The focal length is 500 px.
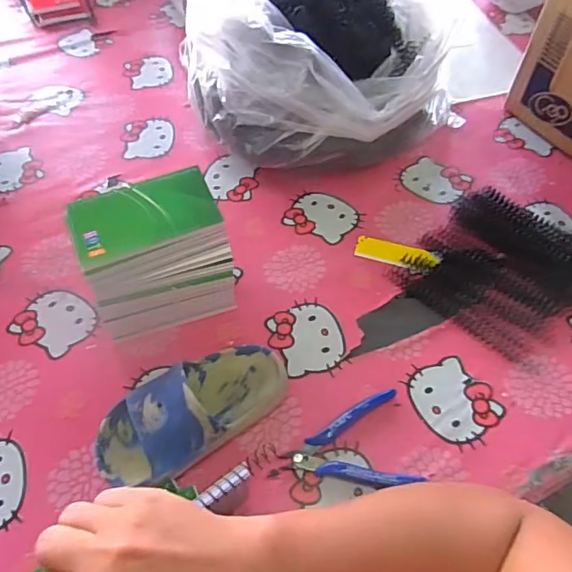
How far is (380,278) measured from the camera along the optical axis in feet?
1.803

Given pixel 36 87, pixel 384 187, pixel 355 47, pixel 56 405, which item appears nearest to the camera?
pixel 56 405

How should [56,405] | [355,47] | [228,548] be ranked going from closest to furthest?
[228,548] → [56,405] → [355,47]

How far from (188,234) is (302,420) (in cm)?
20.2

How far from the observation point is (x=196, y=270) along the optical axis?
0.476 meters

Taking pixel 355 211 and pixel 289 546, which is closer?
pixel 289 546

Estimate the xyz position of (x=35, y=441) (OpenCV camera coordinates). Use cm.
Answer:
(-22.9, 14.2, 45.8)

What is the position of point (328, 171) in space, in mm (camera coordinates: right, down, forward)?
(55, -148, 647)

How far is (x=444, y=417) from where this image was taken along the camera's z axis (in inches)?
18.23

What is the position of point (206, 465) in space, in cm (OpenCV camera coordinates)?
(-7.0, 15.9, 44.3)

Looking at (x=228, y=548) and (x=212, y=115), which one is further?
(x=212, y=115)

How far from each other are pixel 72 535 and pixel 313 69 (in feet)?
1.486

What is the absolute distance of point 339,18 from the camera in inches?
22.05

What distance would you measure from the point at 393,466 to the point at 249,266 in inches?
10.14

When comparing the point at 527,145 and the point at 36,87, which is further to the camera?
the point at 36,87

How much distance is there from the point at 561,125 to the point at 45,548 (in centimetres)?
71.0

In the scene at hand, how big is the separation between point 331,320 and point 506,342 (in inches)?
6.96

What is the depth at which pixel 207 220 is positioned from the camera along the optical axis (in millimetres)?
468

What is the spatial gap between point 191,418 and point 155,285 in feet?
0.420

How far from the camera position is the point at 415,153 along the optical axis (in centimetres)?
66.0

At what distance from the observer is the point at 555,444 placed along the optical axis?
449mm

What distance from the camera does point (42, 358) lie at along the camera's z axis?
504 millimetres

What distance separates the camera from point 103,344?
0.511 metres
